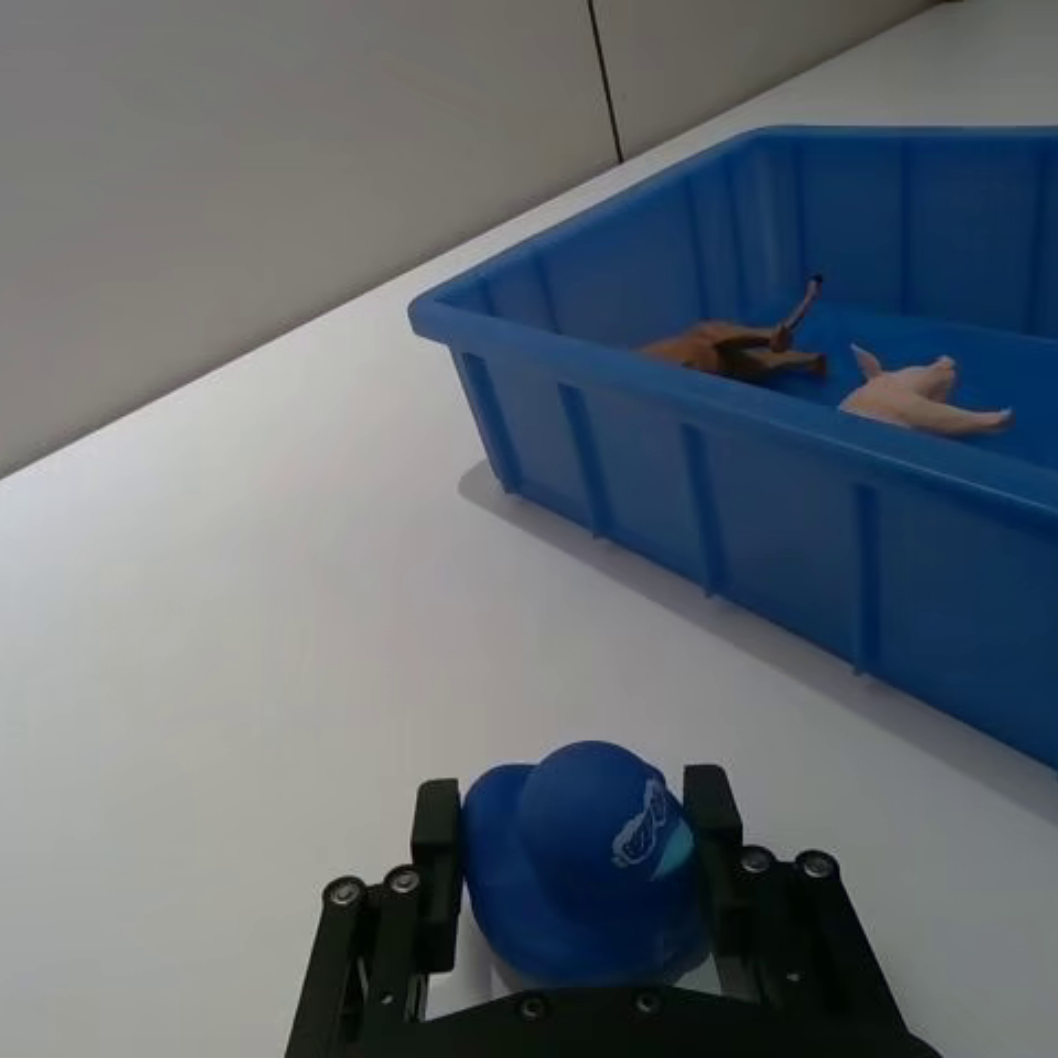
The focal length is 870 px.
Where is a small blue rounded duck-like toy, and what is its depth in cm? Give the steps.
Pixel: (578, 843)
Endpoints: (468, 884), (693, 851)
Size in pixels = sqrt((693 - 468)^2 + (884 - 851)^2) = 227 px
True size ≈ 4.1 cm
Depth = focal length * true size / size in pixels = 870 * 4.1 / 227 = 15.7 cm
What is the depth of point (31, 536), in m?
0.371
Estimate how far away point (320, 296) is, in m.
0.522
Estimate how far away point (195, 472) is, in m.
0.382
